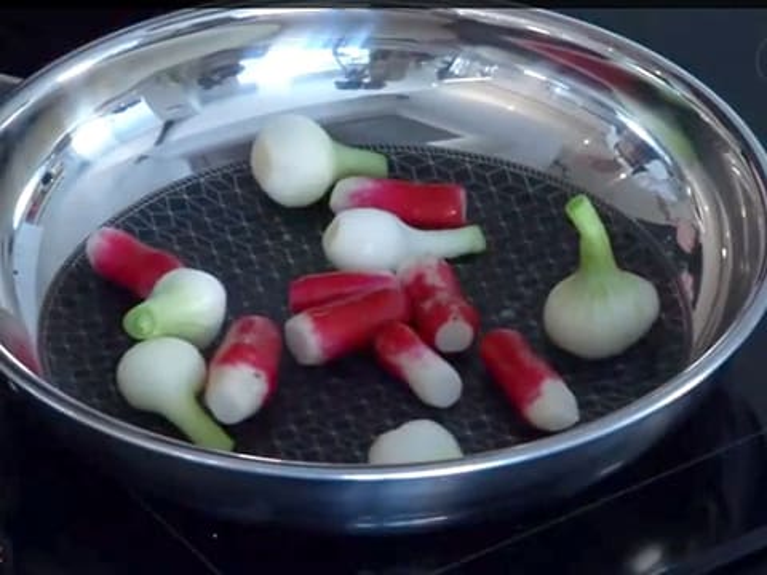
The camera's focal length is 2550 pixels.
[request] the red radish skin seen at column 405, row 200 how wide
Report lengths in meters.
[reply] 0.015 meters
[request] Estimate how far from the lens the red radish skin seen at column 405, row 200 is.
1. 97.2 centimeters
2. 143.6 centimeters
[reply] 1
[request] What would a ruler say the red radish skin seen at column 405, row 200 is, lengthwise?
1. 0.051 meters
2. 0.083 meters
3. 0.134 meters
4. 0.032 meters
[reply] 1
